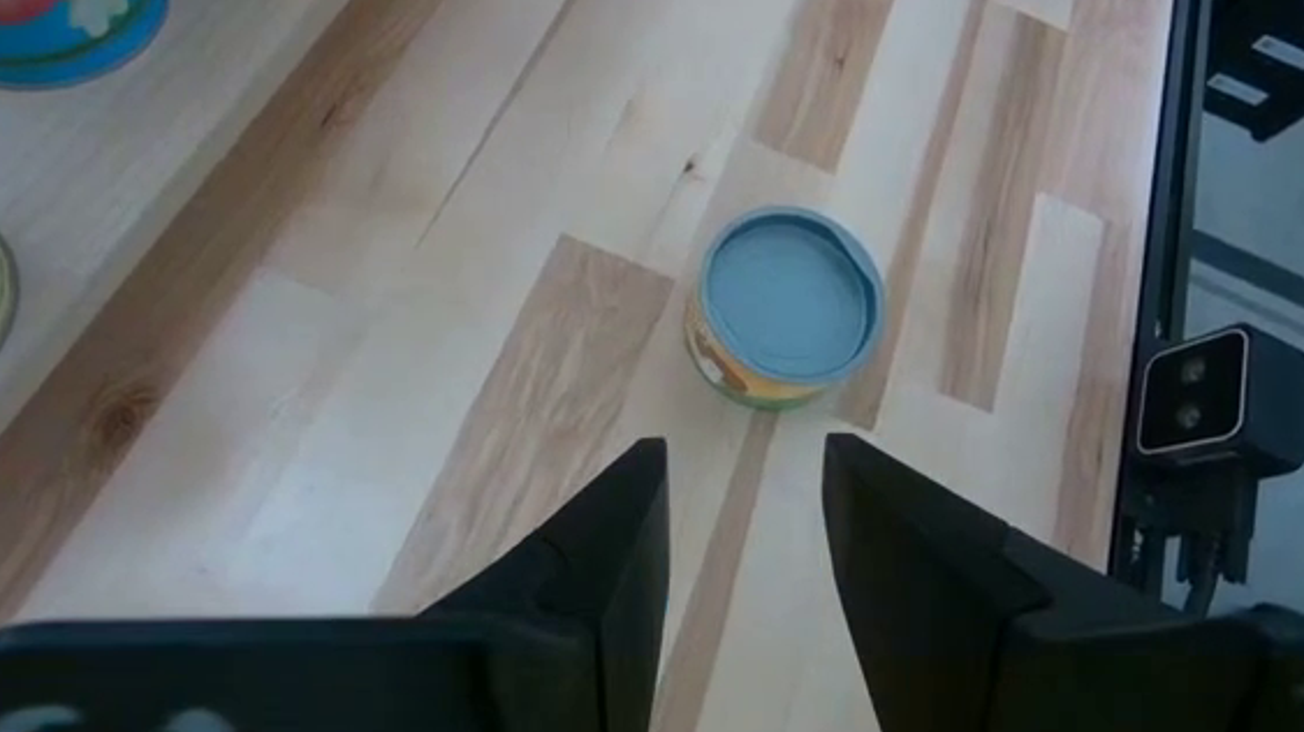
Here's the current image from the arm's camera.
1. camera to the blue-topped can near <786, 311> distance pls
0.256 m.
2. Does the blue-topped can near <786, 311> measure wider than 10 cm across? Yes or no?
No.
